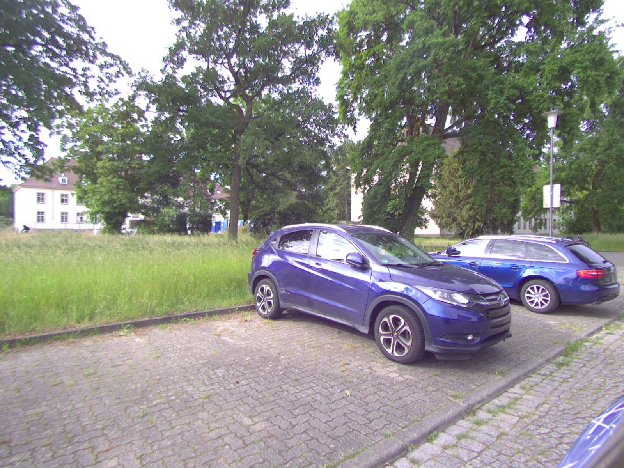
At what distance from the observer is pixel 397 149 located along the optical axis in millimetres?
24512

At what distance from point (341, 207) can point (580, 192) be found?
36941mm

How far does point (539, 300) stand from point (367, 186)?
25955 mm

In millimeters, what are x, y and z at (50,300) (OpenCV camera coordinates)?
(-3851, 948, 5533)

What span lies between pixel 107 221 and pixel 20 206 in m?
50.0

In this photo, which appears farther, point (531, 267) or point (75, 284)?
point (531, 267)

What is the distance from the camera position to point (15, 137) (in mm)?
22421

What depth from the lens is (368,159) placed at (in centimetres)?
3039

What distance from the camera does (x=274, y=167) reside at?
1164 inches

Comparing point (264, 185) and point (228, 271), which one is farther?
point (264, 185)

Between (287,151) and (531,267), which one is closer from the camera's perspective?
(531,267)

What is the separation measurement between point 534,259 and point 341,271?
4.83 metres

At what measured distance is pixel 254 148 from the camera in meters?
18.2

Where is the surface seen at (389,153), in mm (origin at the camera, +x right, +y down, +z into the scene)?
(5519, -5560, 28133)

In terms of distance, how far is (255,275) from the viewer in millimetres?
6755

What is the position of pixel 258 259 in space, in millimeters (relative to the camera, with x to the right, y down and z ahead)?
(-939, 434, 6705)

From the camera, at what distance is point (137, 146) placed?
142ft

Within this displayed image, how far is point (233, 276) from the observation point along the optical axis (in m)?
7.89

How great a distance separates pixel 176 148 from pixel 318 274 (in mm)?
19310

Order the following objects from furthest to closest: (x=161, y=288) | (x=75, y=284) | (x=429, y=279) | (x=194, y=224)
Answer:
(x=194, y=224) → (x=161, y=288) → (x=75, y=284) → (x=429, y=279)

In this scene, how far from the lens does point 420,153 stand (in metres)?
22.9

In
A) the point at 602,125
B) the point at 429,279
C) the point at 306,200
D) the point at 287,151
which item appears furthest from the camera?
the point at 602,125

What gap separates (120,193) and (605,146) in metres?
55.0
